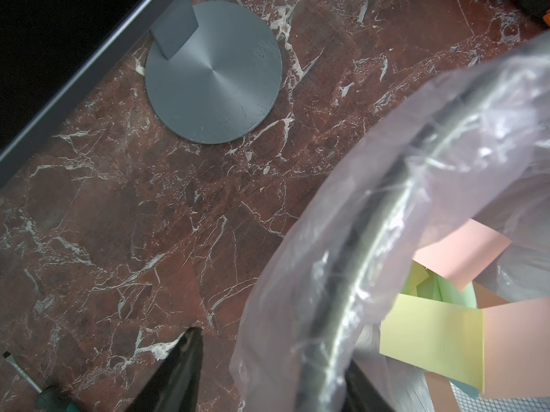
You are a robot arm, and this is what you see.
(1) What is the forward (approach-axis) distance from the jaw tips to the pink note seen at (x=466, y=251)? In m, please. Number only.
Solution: 0.086
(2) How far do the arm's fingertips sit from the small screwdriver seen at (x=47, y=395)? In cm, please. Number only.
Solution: 39.0
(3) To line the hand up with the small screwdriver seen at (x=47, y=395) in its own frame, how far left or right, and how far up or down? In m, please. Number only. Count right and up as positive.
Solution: [-0.274, -0.258]
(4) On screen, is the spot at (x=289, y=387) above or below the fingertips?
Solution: below
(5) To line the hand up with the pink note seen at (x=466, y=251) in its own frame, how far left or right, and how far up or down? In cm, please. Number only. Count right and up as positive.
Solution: [+16.8, -2.6]
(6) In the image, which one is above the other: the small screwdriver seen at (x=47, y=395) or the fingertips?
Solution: the fingertips
